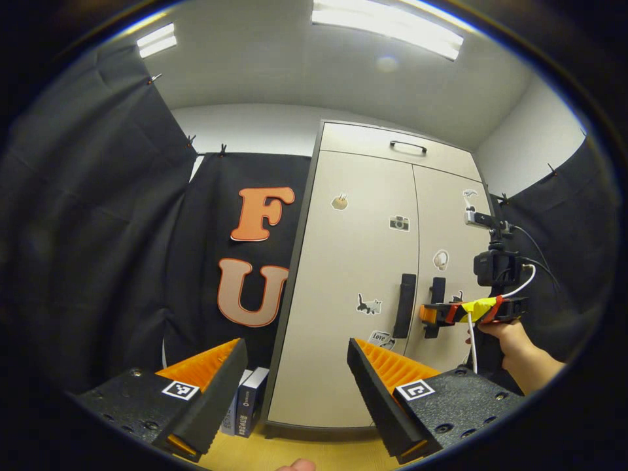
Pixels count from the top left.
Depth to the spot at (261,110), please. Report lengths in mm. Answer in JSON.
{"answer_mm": 1918}
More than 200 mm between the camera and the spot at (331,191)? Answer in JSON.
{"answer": true}
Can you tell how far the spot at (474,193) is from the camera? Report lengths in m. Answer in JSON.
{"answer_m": 0.467}
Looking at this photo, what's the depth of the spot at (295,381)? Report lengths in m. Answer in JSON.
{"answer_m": 0.321}
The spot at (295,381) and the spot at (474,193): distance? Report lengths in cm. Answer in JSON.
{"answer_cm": 70.4}
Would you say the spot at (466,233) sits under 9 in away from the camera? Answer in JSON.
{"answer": false}
